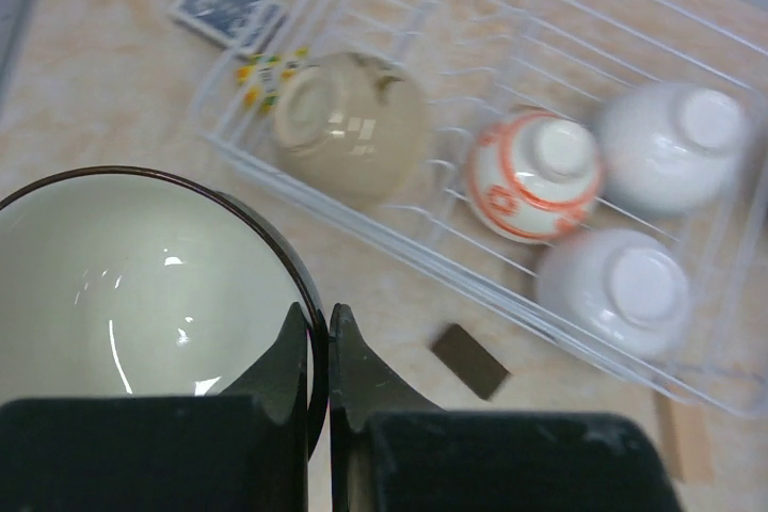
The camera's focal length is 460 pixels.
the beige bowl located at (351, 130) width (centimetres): 11
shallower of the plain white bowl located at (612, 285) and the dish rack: plain white bowl
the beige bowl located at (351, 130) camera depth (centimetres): 29
